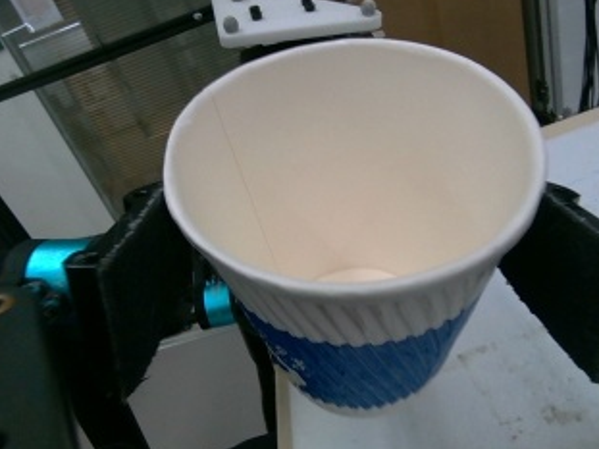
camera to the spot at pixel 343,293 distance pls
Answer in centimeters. 6.0 cm
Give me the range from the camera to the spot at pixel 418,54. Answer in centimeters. 9.6 cm
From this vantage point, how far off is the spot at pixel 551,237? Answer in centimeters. 8.2 cm
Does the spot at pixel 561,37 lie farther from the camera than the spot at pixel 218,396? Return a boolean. True
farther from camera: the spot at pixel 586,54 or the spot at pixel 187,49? The spot at pixel 187,49
